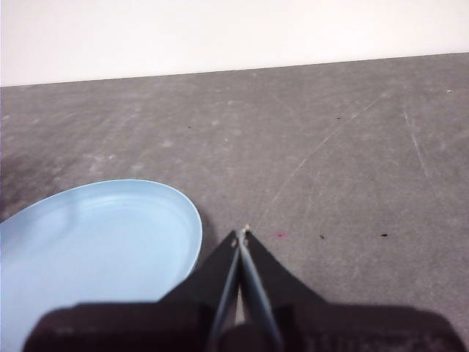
- Operator question: how far should I jog the arm left/right and up/down to center on the blue plate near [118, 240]?
- Left by 11.3 centimetres, then down by 9.6 centimetres.
- If the hand keeps moving straight where it points, how far until the fingertips are level with the blue plate?
- About 15.1 centimetres.
